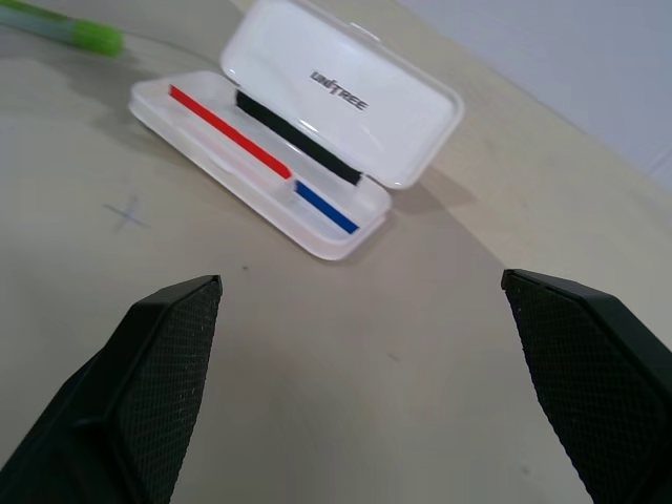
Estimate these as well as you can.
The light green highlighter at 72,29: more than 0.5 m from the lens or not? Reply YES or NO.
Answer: NO
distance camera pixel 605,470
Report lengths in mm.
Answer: 65
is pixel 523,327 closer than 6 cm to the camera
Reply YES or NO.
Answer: NO
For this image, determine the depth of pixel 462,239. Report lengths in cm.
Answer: 32.4
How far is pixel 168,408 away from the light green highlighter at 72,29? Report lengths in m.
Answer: 0.367
